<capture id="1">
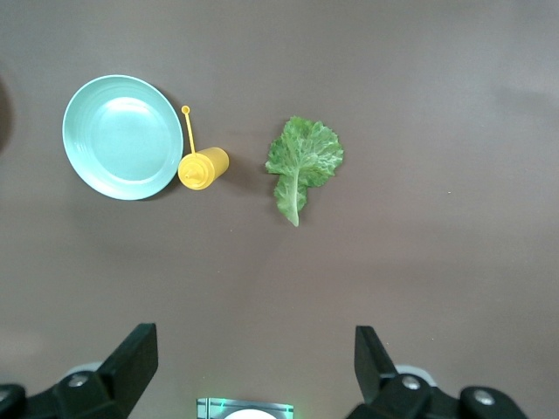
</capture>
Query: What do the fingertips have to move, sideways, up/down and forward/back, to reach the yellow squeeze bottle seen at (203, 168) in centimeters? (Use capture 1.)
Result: 8.5 cm left, 8.2 cm up and 27.3 cm forward.
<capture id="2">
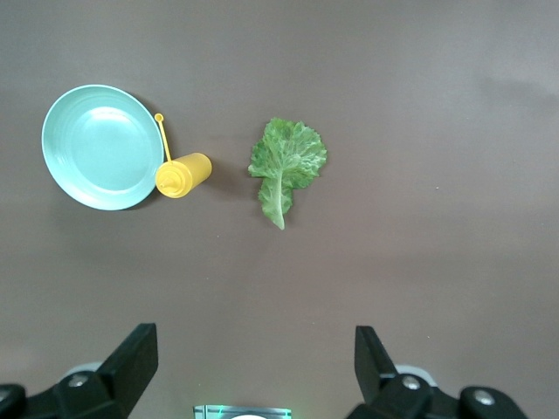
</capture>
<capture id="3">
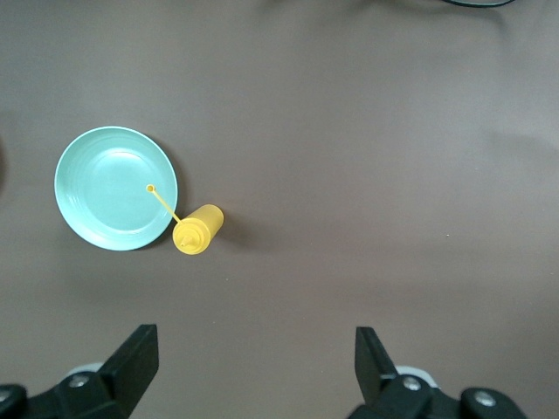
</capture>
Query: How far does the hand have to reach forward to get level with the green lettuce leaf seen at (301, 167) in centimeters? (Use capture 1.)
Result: Close to 39.7 cm.
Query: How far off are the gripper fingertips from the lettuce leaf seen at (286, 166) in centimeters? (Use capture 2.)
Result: The fingertips are 39.8 cm from the lettuce leaf seen at (286, 166).
